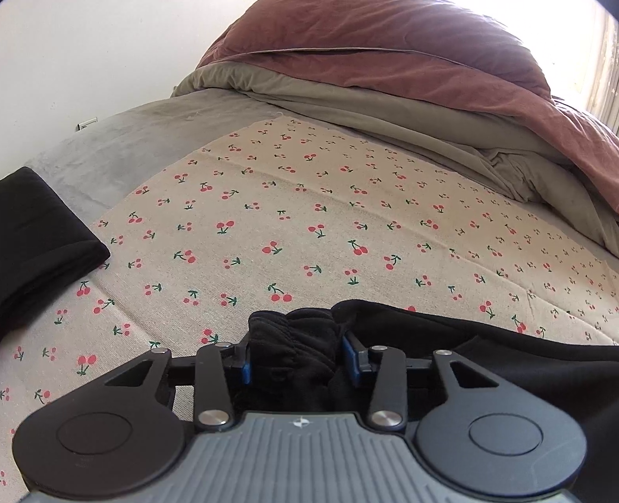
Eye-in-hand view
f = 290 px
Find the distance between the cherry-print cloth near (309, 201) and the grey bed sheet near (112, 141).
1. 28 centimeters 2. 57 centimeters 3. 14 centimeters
1
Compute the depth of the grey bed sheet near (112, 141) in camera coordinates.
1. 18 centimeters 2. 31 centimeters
2
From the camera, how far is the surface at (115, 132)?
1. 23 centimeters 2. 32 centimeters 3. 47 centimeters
2
